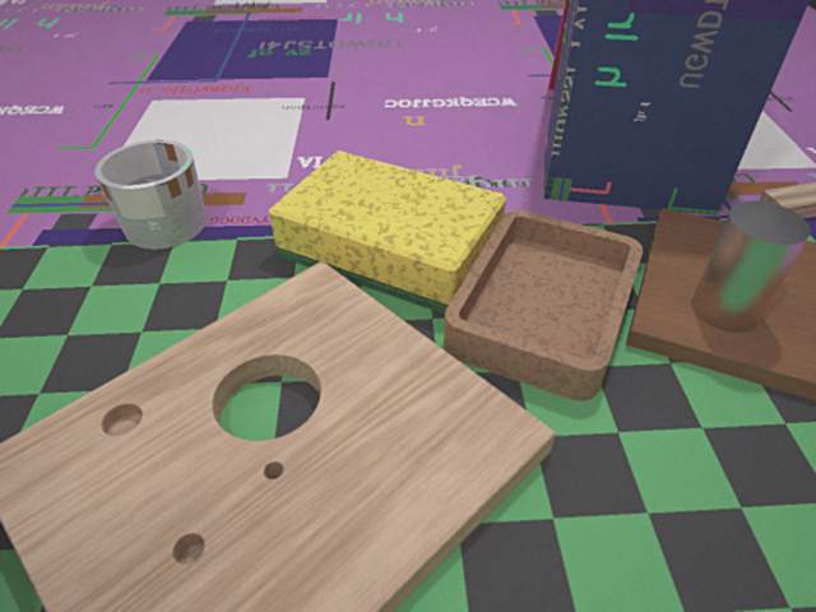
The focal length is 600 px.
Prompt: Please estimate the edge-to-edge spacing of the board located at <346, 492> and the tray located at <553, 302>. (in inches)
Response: 0.3 inches

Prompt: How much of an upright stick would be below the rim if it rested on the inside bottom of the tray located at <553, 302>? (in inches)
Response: 0.6 inches

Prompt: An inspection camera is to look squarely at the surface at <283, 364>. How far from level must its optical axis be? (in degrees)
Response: 0°

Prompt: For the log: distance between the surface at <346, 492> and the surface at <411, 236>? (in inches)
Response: 5.1 inches

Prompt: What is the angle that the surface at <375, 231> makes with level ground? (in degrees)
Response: 0°

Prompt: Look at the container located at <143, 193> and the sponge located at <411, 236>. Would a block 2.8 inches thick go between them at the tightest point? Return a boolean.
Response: false

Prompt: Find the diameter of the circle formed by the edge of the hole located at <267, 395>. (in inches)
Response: 1.7 inches

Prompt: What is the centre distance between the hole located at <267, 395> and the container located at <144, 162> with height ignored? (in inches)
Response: 6.3 inches

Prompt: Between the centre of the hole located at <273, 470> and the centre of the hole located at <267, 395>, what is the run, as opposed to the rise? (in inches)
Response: 1.4 inches

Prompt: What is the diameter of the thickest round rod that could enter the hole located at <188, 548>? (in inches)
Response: 0.4 inches

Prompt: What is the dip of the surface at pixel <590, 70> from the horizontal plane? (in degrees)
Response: 90°

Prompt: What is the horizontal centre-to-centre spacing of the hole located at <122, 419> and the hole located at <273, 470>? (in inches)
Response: 2.6 inches

